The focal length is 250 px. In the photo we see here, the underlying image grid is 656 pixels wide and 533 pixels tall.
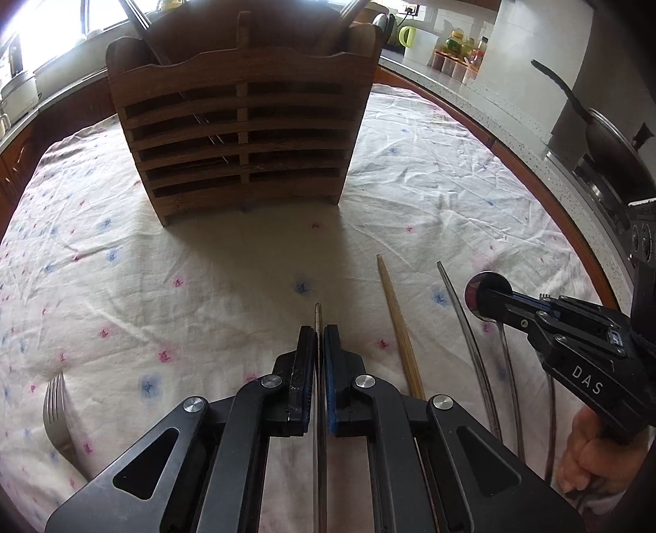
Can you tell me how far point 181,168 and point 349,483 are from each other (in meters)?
0.202

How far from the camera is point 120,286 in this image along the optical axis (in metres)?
0.130

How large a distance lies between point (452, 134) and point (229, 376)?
0.454 m

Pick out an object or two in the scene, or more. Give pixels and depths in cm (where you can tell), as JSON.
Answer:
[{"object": "pan", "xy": [607, 139]}, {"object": "slatted wooden utensil holder", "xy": [242, 135], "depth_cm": 12.8}, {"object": "wooden chopstick", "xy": [400, 328], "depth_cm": 14.2}, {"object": "thin metal chopstick", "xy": [317, 317], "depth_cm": 13.9}, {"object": "spoon bowl", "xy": [475, 287], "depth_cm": 14.5}]

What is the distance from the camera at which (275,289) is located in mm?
147

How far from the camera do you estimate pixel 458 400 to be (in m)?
0.120

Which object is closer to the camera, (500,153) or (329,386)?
(329,386)

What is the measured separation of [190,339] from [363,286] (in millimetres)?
107

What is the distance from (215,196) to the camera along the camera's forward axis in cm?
16.0

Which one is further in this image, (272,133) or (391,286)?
(391,286)

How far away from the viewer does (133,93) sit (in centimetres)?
8.0

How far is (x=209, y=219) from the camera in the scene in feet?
0.554

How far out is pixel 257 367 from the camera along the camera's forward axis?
0.395ft

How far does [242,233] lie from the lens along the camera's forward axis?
0.166 m

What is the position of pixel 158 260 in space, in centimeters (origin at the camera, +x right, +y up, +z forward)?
(-10.4, 0.5, 14.5)

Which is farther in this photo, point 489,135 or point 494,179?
point 489,135

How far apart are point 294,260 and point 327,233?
0.107ft

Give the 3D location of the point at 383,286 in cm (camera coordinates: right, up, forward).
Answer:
(4.3, -1.1, 15.8)
